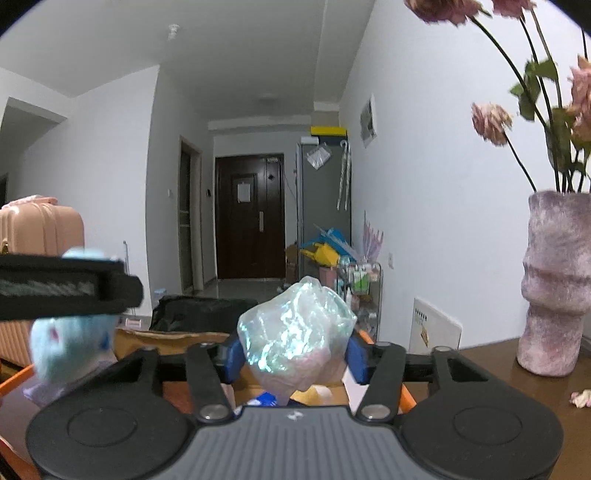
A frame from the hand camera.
the worktop at x=500, y=361 camera distance ... 0.30 meters
the surface at x=303, y=62 camera distance ... 2.38 meters
the surface at x=347, y=285 camera distance ... 1.86 meters
